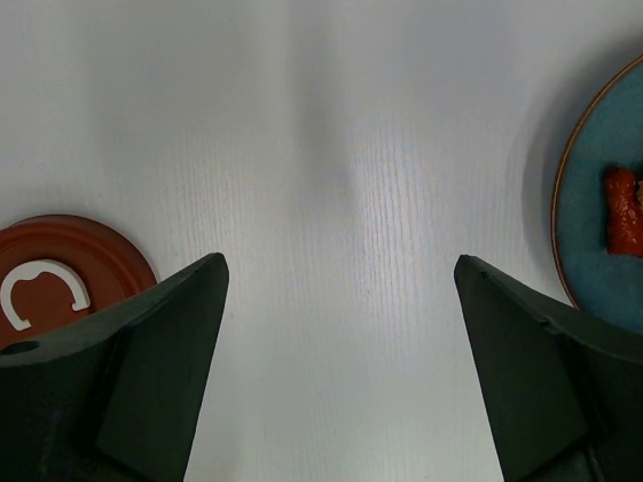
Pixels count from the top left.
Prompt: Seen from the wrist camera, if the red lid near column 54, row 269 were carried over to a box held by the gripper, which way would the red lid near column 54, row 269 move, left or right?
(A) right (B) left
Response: (A) right

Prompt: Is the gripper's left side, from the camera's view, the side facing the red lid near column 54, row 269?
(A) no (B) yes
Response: (B) yes

